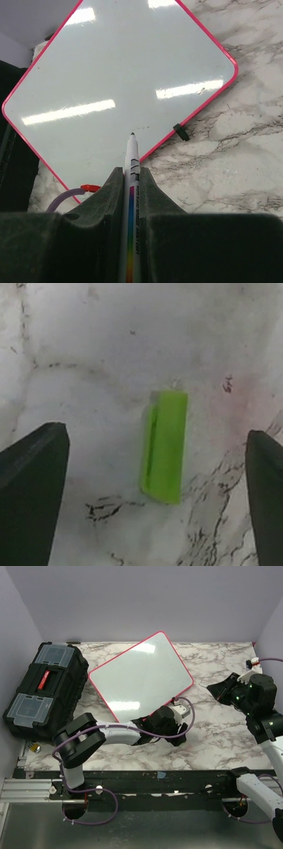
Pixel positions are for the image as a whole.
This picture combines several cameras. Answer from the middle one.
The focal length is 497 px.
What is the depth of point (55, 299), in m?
0.18
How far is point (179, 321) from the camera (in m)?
0.20
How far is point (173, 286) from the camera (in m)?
0.20
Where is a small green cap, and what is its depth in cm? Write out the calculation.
Position in the image: (166, 445)
Edge pixels: (158, 500), (169, 391)
Size in the image = sqrt((169 - 158)^2 + (500 - 391)^2) = 110 px
Actual size ≈ 4.1 cm
Distance = focal length * actual size / size in the image = 497 * 4.1 / 110 = 18.5 cm
